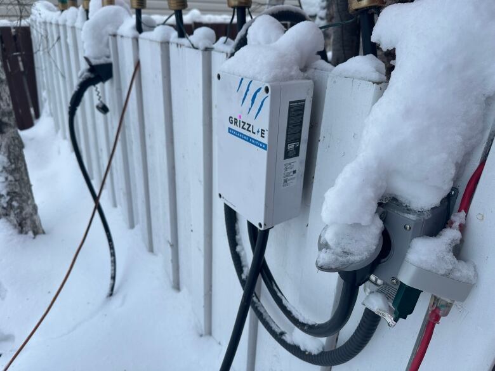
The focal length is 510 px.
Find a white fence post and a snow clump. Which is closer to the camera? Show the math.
White fence post: pixel (193, 174), depth ≈ 124.8 cm
Snow clump: pixel (277, 52), depth ≈ 83.5 cm
Comparison: 83.5 < 124.8
Closer to the camera: snow clump
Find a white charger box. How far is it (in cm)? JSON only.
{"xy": [262, 146], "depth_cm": 83.8}
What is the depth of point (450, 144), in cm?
68.9
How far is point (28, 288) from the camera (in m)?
1.51
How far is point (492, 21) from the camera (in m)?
0.66
